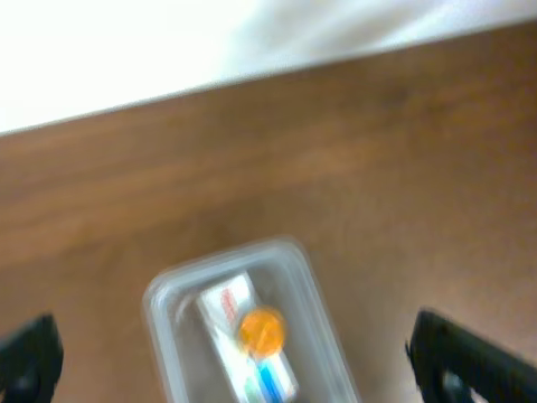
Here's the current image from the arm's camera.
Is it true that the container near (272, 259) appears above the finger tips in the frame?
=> Yes.
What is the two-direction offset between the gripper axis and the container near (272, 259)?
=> Move 2.8 cm to the right and 10.7 cm down.
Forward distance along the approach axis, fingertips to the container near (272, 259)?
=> Close to 18.6 cm.
